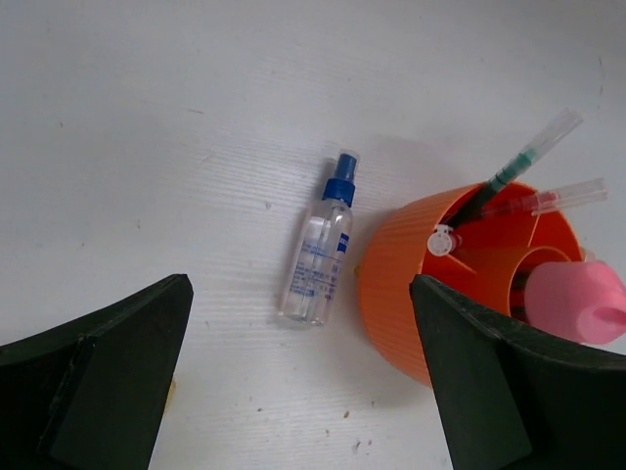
How far does the camera sit from point (412,382)?
a. 32.0 inches b. 12.7 inches c. 20.1 inches d. 8.0 inches
=> b
nearer the camera? point (572,321) or point (136,353)
a. point (572,321) b. point (136,353)
=> b
Which lies at a shorter distance from the camera: point (392,238) or point (553,424)?
a. point (553,424) b. point (392,238)
=> a
Taking depth into account, what's the distance between point (522,34) and point (553,424)?
a. 17.4 inches b. 9.7 inches
=> a
